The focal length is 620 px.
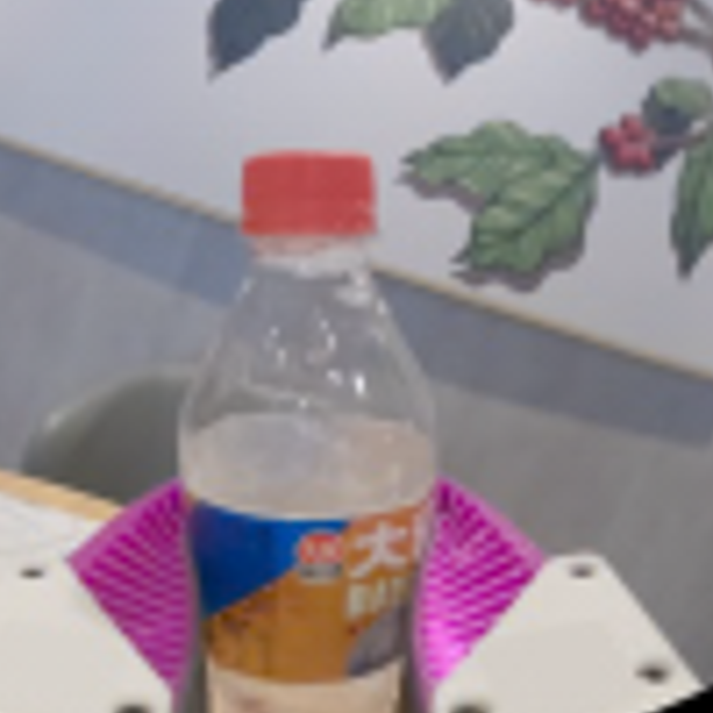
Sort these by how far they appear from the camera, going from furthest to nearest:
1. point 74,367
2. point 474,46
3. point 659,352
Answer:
point 74,367
point 659,352
point 474,46

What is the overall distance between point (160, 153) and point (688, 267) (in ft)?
3.579

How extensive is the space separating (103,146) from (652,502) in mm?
1396

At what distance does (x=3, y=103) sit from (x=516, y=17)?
112.8cm

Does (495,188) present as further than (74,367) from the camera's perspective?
No

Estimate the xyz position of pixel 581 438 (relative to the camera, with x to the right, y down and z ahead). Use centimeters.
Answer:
(45.8, 18.2, 122.2)

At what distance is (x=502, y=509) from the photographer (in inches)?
49.38

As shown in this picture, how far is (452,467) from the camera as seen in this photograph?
1.242m

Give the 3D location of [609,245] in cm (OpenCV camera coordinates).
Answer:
(49.4, -19.6, 113.1)

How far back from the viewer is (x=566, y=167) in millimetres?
1112

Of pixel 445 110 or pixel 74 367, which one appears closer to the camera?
pixel 445 110

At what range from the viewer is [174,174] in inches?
45.32

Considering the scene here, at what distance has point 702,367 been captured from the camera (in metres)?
1.165

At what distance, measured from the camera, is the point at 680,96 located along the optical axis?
1075mm

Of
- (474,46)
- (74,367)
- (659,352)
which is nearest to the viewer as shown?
(474,46)

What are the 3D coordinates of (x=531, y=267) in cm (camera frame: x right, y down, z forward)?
(33.3, -16.0, 114.5)

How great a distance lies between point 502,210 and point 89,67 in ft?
2.961

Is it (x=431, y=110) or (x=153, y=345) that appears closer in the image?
(x=431, y=110)

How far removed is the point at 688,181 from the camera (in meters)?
1.103

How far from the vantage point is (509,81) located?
1.091 m

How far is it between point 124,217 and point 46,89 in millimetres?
349

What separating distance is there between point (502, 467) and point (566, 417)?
162 mm

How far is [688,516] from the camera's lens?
1.245m
